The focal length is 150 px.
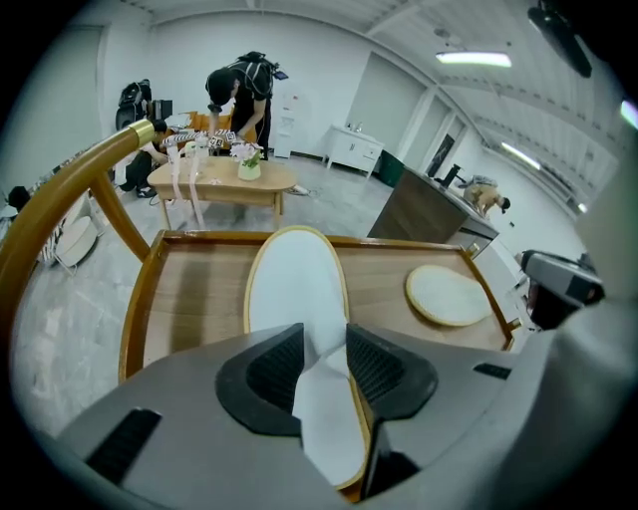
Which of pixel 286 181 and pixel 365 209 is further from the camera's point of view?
pixel 365 209

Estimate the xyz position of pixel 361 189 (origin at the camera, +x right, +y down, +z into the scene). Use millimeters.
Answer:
(627, -1055, 2356)

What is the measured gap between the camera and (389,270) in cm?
22.6

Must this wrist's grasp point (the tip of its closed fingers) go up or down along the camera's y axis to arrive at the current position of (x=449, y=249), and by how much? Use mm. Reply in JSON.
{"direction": "up", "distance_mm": 63}

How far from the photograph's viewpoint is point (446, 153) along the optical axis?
325.7 centimetres

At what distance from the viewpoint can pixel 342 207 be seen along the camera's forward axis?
5.711ft

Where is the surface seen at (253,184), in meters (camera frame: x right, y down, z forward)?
(-0.367, -0.360, 0.711)

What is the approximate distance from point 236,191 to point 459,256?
3.194 feet

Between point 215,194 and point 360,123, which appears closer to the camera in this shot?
point 215,194

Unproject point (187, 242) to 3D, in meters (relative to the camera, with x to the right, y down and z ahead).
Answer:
(-0.170, -0.013, 0.151)

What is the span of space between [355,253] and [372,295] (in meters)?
0.07

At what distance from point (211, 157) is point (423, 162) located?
188.92 inches

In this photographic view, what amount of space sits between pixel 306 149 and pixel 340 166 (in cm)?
80.5

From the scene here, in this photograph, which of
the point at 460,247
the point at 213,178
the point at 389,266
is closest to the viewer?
the point at 389,266

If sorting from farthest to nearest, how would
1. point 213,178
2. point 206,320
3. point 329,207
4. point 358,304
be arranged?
point 329,207, point 213,178, point 358,304, point 206,320

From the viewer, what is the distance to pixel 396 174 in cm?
282.7

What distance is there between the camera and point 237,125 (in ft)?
3.40

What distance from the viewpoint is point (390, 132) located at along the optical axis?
2701 mm

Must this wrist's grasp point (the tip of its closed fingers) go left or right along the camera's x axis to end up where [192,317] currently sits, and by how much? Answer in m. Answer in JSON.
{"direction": "left", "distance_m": 0.136}

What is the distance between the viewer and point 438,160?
343.1 cm

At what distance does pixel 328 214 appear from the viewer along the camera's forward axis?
5.075 feet

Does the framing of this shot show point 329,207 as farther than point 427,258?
Yes

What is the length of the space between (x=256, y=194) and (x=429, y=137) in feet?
15.11

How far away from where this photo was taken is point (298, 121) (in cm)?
224.1

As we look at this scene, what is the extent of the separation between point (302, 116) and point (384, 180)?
7.067ft

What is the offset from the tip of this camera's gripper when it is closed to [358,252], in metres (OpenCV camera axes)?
(0.045, -0.054, 0.118)

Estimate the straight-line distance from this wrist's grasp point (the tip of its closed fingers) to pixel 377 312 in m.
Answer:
0.09
